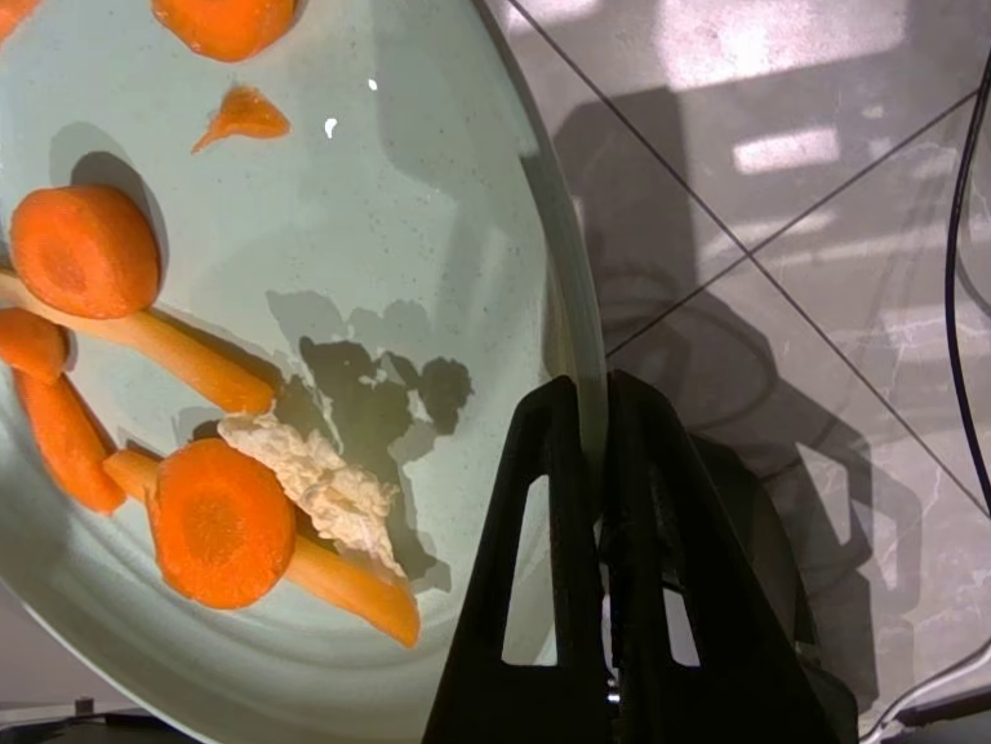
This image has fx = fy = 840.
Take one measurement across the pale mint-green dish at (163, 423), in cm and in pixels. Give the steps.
Actual size ≈ 14.0 cm
Opposite edges: (163, 27), (163, 716)
Size in pixels = 716 - 27 = 689 px
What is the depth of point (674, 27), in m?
0.489
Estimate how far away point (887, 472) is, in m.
0.668
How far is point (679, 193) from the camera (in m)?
0.550
